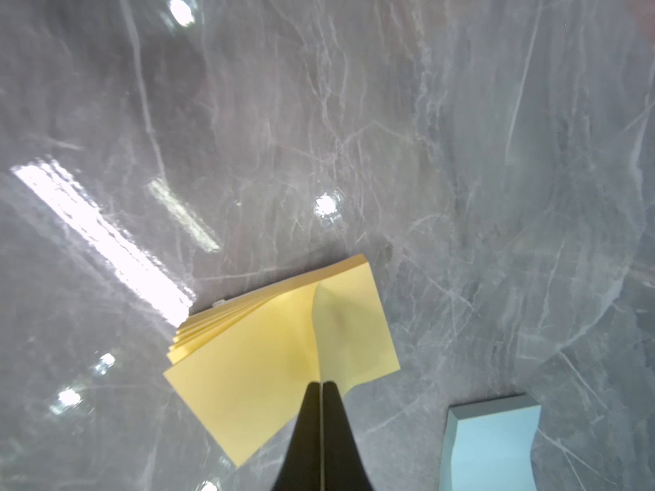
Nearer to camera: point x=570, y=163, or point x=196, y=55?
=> Point x=196, y=55
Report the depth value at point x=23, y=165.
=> 9.1cm
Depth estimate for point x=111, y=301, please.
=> 10.6cm
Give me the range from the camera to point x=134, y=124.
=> 9.5cm
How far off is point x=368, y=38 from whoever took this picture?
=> 10.4cm
